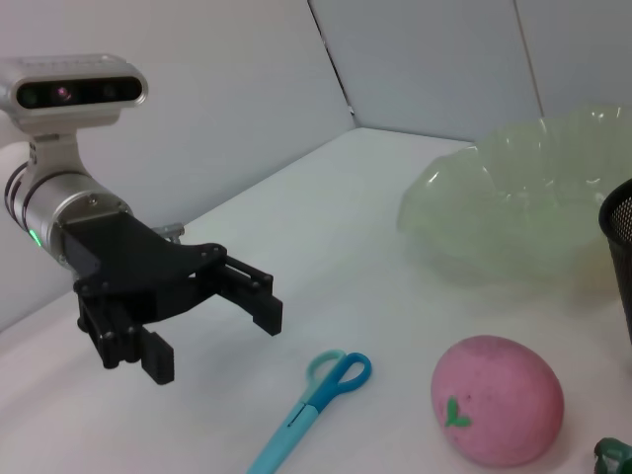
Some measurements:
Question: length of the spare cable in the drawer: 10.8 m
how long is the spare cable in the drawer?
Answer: the spare cable in the drawer is 10.8 m long.

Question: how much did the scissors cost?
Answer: i can't tell what they cost from a photo.

Question: How far back from the lens is the scissors @ <316, 399>?
Answer: The depth is 40.4 centimeters.

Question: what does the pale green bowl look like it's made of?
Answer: it looks like translucent plastic or glass.

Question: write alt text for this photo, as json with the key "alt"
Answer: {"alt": "a robot gripper with a camera on top reaching over a white table with blue scissors, a round pink object and a pale green bowl"}

